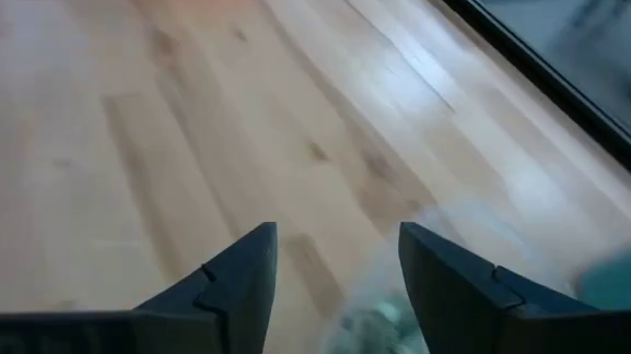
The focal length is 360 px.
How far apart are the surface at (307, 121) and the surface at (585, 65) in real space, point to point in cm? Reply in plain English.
Between the surface at (307, 121) and the surface at (585, 65), the distance is 246.1cm.

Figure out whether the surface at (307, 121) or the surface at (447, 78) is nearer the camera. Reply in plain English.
Of the surface at (447, 78) and the surface at (307, 121), the camera is closer to the surface at (307, 121).

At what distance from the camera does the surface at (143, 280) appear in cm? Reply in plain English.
The surface at (143, 280) has a depth from the camera of 19.3cm.

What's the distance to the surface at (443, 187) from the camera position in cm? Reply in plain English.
The camera is separated from the surface at (443, 187) by 27.7cm.

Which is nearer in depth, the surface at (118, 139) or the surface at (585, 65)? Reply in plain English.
Out of the surface at (118, 139) and the surface at (585, 65), closest to the camera is the surface at (118, 139).

